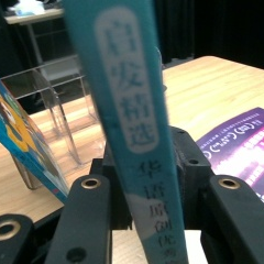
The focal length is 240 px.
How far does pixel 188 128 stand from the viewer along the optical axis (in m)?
0.423

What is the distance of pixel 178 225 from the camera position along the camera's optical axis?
68 mm

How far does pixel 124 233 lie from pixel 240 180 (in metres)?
0.219

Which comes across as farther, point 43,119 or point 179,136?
point 43,119

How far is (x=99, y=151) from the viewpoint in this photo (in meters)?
0.392

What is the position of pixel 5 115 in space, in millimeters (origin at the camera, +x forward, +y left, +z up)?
(242, 131, 17)

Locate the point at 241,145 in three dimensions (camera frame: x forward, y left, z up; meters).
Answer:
(0.305, -0.137, -0.017)

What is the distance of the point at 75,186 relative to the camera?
0.072 m

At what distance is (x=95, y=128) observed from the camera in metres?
0.454

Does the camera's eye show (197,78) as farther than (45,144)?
Yes

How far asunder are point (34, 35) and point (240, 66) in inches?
60.00

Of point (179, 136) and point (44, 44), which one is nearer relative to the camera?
point (179, 136)

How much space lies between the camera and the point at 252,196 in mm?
69

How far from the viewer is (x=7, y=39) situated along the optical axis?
1.392 meters

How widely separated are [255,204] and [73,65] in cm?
41.4

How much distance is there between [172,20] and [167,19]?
0.066 metres

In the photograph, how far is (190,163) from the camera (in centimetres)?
8.3

